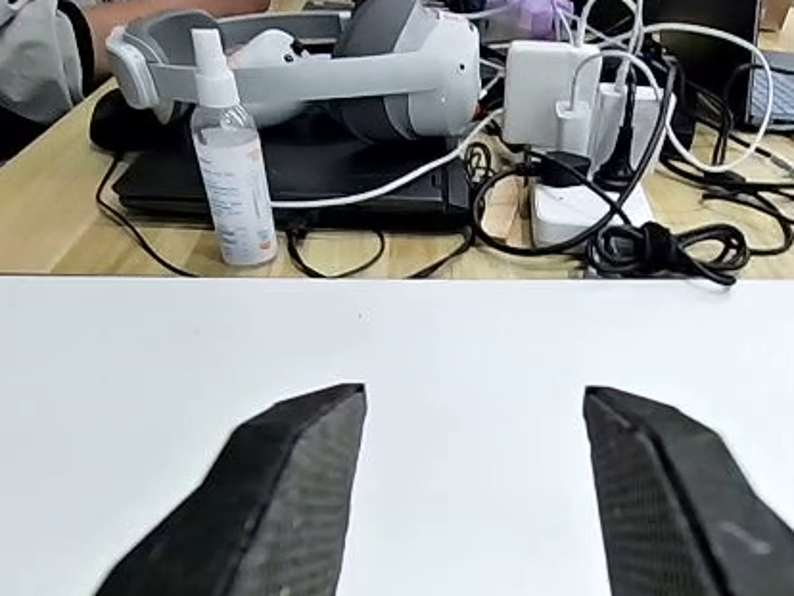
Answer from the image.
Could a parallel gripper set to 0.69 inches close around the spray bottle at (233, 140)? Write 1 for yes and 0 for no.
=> 0
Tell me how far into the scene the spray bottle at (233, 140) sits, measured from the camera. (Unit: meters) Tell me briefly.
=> From the lens, the spray bottle at (233, 140) is about 0.354 meters away.
